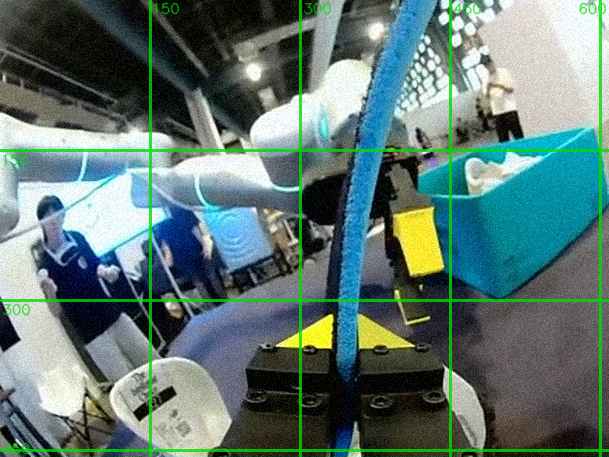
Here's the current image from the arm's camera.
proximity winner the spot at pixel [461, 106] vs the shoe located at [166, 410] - The shoe located at [166, 410].
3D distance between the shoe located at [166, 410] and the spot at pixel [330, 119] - 1.2 feet.
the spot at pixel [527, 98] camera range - 12.9 feet.
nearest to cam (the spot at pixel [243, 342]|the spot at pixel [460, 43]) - The spot at pixel [243, 342].
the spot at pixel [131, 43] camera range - 11.2 feet.
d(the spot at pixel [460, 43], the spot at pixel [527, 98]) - 7.5 feet.
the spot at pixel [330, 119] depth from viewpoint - 1.2 feet.
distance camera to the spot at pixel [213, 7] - 13.1 feet.
